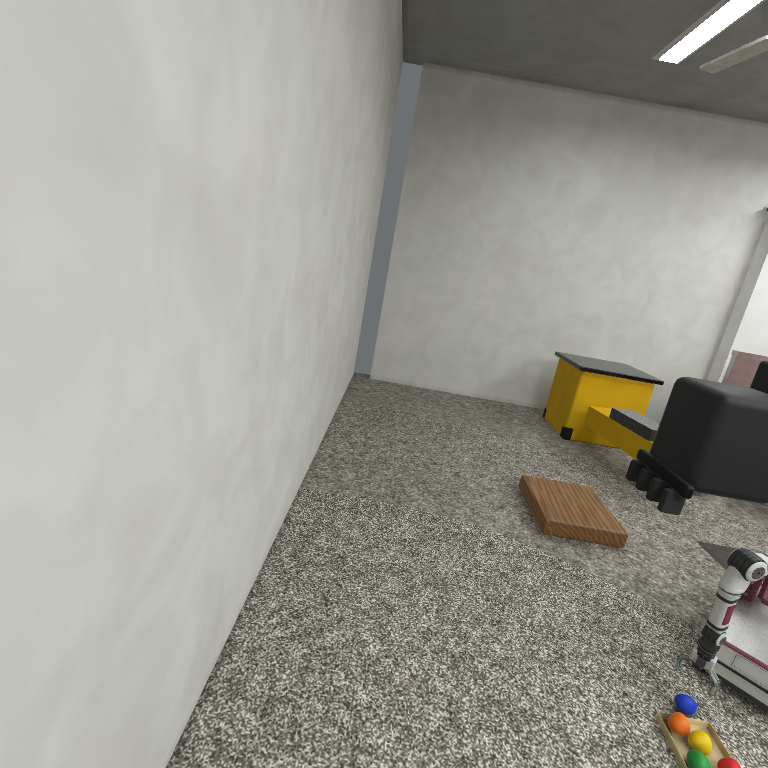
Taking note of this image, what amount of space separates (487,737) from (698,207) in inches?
252.98

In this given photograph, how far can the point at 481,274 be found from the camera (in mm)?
5993

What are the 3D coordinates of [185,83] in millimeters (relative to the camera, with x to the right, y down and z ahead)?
(-378, -572, 850)

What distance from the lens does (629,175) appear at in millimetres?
5598

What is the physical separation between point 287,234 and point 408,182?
4.534m

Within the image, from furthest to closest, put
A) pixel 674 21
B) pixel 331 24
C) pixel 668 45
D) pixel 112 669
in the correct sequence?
pixel 668 45 > pixel 674 21 > pixel 331 24 > pixel 112 669

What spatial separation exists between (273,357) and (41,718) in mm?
1294

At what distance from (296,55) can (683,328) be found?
6323mm

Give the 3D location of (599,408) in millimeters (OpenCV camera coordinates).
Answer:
(2384, 271, 4945)

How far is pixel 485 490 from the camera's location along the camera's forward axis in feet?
12.052

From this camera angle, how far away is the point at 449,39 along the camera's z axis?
4.750 m

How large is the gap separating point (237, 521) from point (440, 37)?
17.387ft

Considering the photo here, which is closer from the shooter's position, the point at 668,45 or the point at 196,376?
the point at 196,376

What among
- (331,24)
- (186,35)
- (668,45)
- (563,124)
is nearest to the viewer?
(186,35)

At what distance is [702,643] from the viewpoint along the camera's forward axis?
1.876 m

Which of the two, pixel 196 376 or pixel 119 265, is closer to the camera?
pixel 119 265

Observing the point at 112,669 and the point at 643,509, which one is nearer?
the point at 112,669

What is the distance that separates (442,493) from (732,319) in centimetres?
509.4

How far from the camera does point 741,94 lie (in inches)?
189.46

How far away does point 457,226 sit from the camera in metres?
5.851

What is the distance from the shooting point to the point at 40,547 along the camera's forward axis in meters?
0.682

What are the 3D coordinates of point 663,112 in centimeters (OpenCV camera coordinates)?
(337.8, -328.2, 540.2)

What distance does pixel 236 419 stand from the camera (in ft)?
4.971
